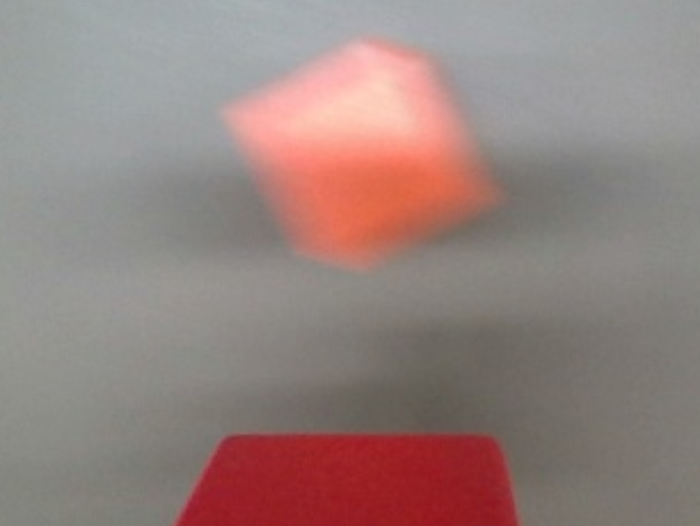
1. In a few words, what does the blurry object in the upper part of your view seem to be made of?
Possibly plastic, but too blurry to be sure
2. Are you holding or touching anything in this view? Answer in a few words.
Nothing that can be seen
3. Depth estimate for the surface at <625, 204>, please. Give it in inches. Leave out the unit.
12.1
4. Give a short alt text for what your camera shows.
Blurry orange block against a grey background
